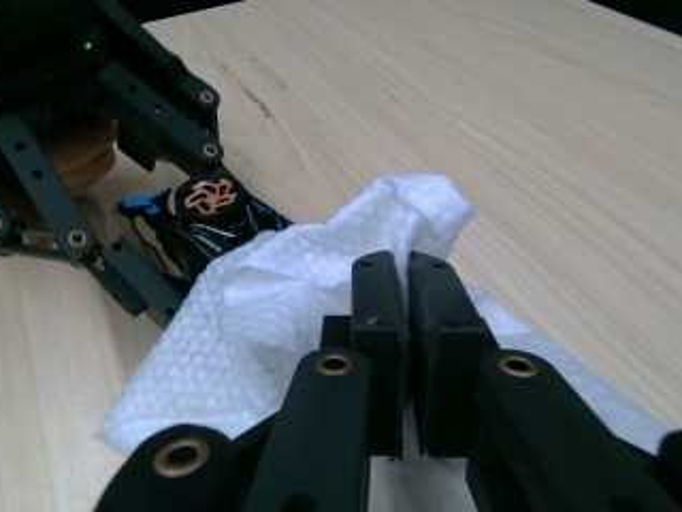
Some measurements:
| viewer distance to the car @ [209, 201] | 169 mm |
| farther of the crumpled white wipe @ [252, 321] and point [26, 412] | Point [26, 412] |
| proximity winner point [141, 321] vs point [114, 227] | Point [141, 321] |
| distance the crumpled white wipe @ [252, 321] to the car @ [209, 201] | 79 mm |
